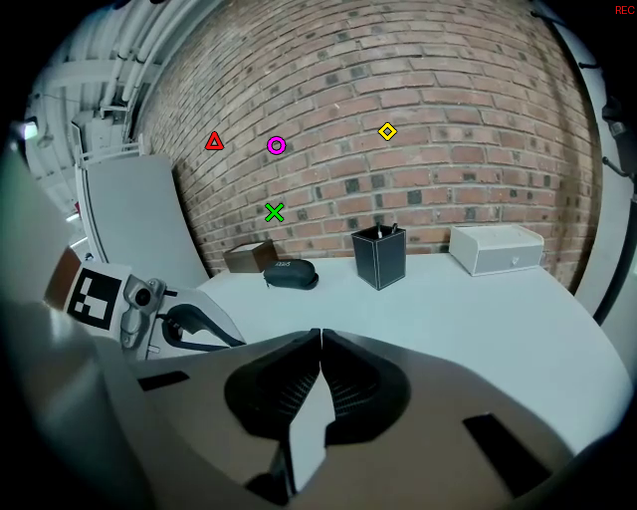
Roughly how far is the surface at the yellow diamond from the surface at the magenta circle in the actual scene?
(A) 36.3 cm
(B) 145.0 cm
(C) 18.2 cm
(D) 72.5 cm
(A)
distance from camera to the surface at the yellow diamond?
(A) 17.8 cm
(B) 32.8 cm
(B)
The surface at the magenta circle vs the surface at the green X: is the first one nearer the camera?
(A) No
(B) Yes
(B)
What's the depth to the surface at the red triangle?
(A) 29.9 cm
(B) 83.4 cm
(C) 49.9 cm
(C)
